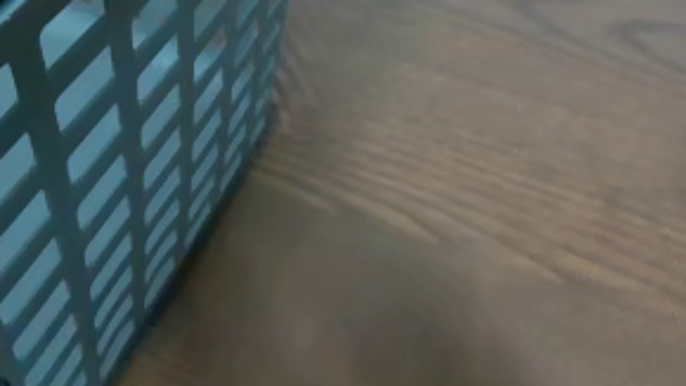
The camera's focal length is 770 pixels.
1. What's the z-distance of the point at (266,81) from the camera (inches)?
Close to 15.5 in.
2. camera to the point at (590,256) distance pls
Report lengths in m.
I'd say 0.442 m.
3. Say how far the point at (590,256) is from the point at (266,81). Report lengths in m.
Close to 0.211 m.
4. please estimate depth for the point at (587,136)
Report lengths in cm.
The camera is 50.1 cm from the point at (587,136).
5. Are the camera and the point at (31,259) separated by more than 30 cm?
no
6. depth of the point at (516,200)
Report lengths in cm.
About 46.4 cm.
